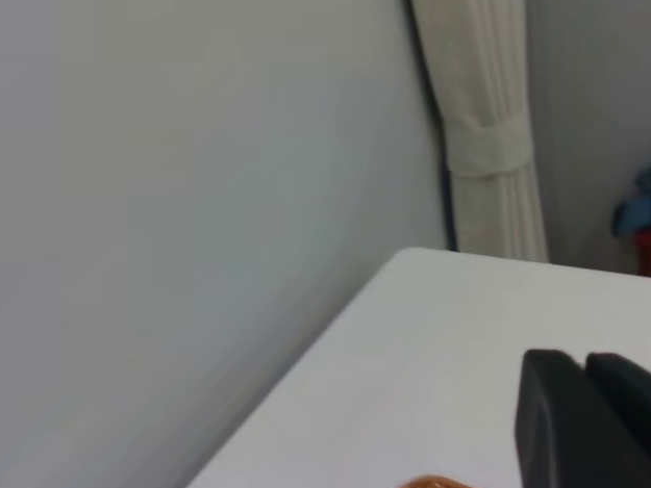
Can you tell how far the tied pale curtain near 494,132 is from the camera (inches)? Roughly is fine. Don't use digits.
Forty-five inches.
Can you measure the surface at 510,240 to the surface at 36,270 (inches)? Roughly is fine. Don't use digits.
Thirty-seven inches.
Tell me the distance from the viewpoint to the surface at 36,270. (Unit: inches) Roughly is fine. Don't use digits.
Twenty-three inches.
